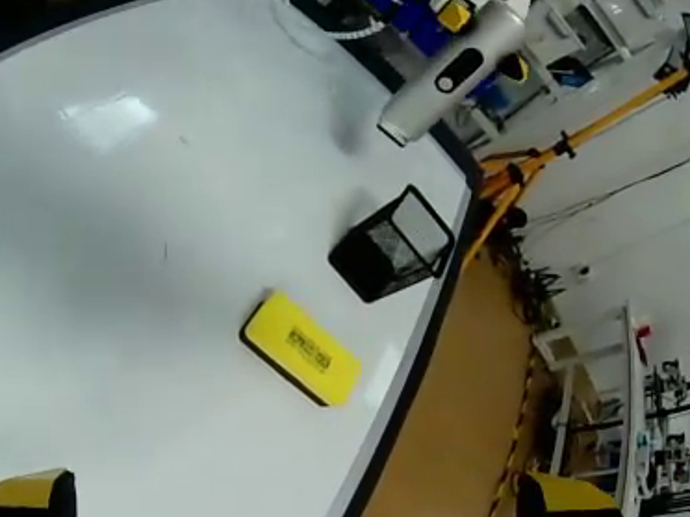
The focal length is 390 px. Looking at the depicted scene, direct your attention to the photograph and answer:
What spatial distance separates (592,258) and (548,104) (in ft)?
3.867

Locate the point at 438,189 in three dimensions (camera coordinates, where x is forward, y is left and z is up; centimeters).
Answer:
(63.6, -15.7, 11.6)

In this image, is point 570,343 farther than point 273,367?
Yes

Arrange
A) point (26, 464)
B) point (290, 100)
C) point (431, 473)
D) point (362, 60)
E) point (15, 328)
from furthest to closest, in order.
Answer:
point (431, 473), point (362, 60), point (290, 100), point (15, 328), point (26, 464)

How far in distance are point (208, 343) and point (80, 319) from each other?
106mm

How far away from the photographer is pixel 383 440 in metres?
0.372

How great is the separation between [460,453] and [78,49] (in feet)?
6.079

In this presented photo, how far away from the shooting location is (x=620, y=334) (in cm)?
263.1

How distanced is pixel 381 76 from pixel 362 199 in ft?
1.141

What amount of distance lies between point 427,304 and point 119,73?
464 mm

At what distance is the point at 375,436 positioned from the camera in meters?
0.365

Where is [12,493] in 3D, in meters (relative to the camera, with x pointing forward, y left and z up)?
(0.050, 0.073, -0.050)

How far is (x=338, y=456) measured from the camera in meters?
0.330

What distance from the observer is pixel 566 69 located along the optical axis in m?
1.484

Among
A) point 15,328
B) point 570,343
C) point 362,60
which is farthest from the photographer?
point 570,343

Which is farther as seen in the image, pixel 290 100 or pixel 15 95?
pixel 290 100

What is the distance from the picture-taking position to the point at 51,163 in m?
0.265

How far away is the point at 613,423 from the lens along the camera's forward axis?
197.4 centimetres

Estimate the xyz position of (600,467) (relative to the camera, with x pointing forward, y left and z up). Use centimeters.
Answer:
(256.4, -235.5, -171.8)

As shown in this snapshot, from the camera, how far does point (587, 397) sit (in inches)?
113.93

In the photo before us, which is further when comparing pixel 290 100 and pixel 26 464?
pixel 290 100

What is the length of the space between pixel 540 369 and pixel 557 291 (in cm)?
70.4

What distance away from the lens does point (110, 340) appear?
0.249 metres
